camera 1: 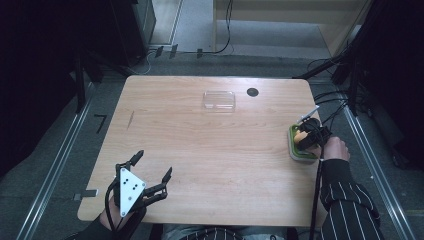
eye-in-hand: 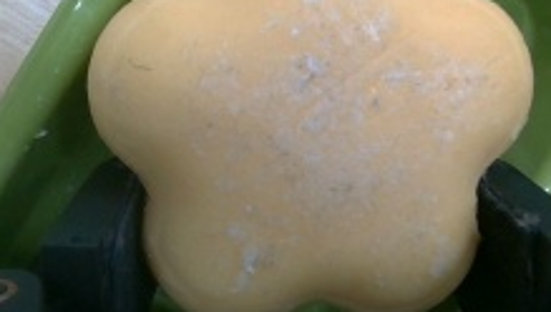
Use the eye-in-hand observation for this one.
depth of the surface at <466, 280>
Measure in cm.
~8.8 centimeters
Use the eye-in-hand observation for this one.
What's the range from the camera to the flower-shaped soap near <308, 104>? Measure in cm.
~7.0 centimeters
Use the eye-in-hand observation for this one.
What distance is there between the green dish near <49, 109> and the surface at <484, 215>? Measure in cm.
~6.5 centimeters
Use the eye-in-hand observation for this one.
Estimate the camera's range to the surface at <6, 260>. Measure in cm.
~10.3 centimeters
